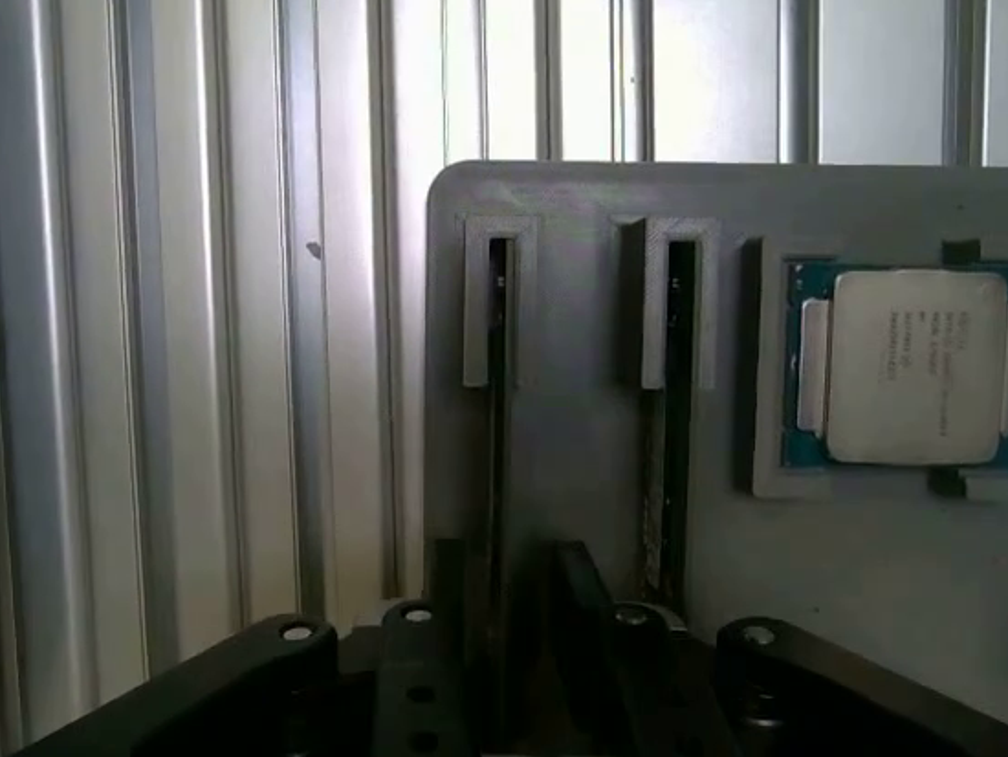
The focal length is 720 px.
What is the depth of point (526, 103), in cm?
17.5
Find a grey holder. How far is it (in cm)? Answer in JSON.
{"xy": [581, 460], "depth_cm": 17.1}
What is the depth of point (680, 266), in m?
0.15
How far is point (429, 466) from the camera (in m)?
0.17
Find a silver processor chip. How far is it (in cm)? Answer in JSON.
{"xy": [911, 367], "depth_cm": 15.5}
